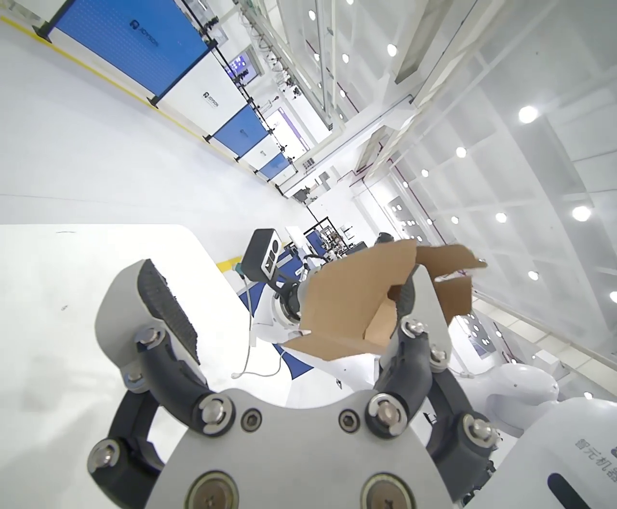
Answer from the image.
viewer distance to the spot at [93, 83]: 2028mm.
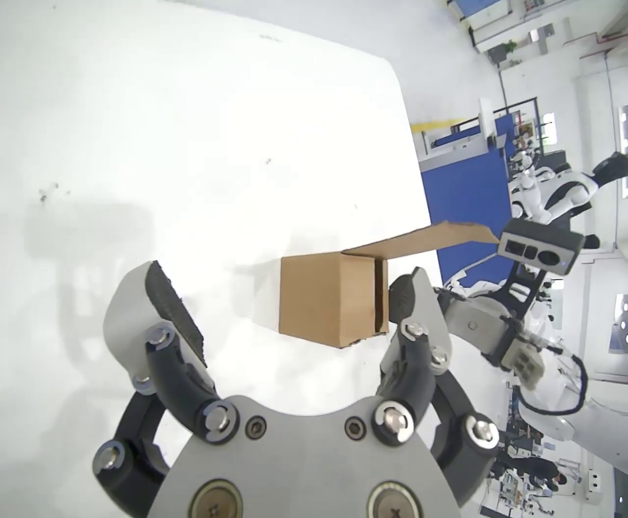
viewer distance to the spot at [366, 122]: 387mm.
